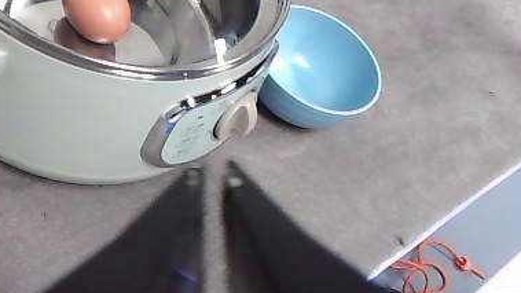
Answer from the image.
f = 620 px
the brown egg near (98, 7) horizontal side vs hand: left
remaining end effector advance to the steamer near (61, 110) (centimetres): 19.7
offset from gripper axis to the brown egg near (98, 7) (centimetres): 8.0 to the left, 4.7 down
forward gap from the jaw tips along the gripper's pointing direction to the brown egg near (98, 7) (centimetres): 30.0
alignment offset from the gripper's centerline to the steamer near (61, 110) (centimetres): 8.4 to the left, 7.7 down
